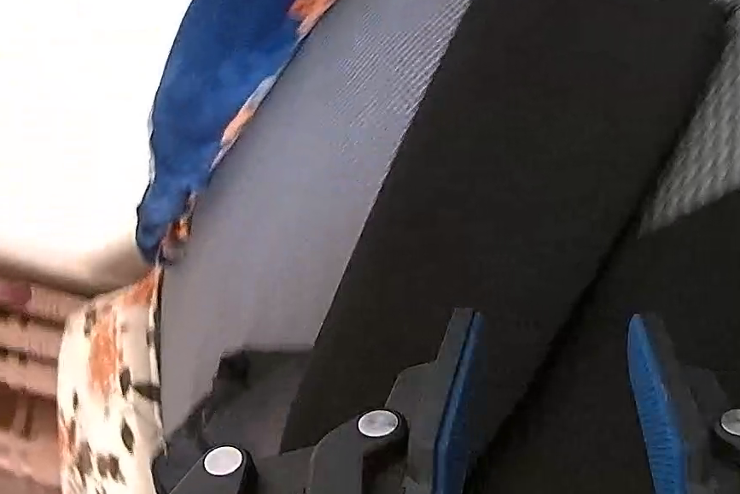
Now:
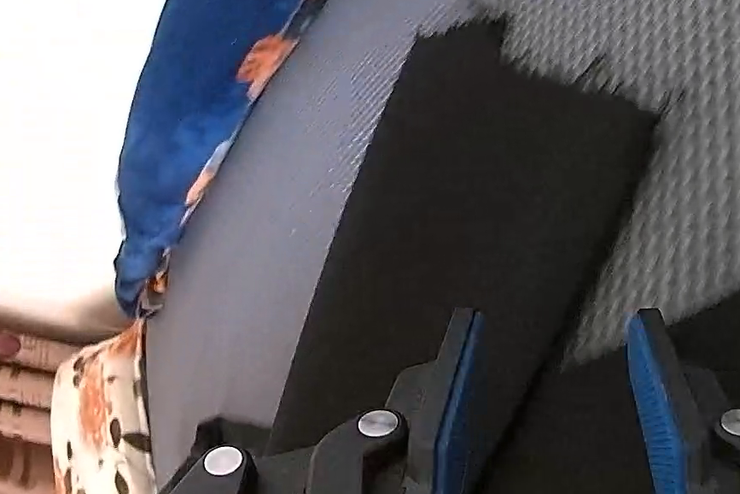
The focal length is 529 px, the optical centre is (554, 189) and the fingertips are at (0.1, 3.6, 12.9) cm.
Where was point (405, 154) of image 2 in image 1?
[471, 77]
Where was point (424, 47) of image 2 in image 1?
out of view
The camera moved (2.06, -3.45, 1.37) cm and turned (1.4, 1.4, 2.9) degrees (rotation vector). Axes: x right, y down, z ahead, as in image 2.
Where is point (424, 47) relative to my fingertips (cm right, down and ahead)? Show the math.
Same point in image 1: out of view, so can't triangulate
Depth by eye ≈ 21.8 cm
Right of the camera ≈ -5.6 cm
Down from the camera ≈ -6.1 cm
Offset = (right, down, depth) − fingertips = (-5.6, -6.1, 21.8) − (0.1, 3.6, 12.9) = (-5.7, -9.7, 8.9) cm
If I closed now, would that point be between the fingertips? no
